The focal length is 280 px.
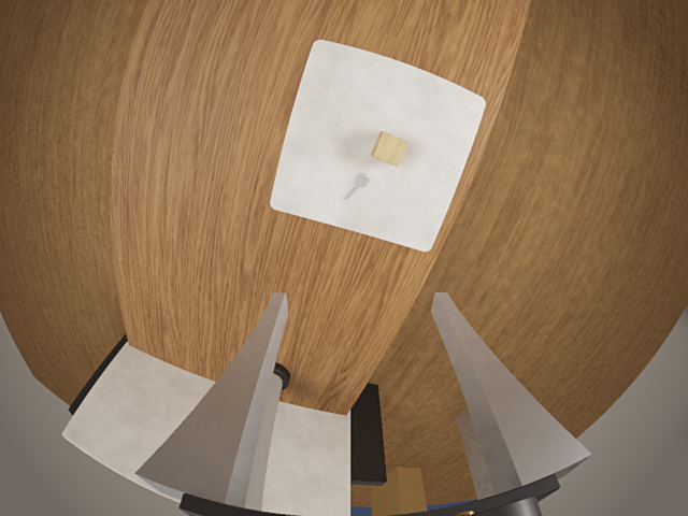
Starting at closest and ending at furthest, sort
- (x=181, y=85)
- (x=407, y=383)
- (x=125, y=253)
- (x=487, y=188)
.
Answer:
(x=181, y=85), (x=125, y=253), (x=487, y=188), (x=407, y=383)

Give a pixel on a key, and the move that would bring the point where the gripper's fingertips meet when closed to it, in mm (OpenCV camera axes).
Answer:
(359, 183), offset (13, -132, 239)

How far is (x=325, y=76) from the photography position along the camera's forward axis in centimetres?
32.4

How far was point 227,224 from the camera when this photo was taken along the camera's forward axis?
42.1cm

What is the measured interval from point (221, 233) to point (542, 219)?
139.0cm

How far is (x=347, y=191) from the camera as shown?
15.63 inches

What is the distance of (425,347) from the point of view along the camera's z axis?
146.9cm

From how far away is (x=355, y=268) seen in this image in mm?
453

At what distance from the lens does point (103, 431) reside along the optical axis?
345 millimetres

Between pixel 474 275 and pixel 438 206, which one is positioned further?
pixel 474 275

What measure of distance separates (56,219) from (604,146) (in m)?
3.375

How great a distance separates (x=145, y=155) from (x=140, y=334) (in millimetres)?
445

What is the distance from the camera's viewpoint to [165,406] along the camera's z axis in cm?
47.8

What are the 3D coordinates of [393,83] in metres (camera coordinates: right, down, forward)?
(0.069, -0.242, 0.326)

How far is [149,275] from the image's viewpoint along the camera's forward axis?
0.468 m

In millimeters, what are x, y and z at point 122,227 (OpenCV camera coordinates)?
(-440, -61, 422)

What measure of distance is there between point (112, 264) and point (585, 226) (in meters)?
2.775

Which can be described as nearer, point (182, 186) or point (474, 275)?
point (182, 186)

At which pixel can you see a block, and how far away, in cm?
(389, 148), 33.4 cm
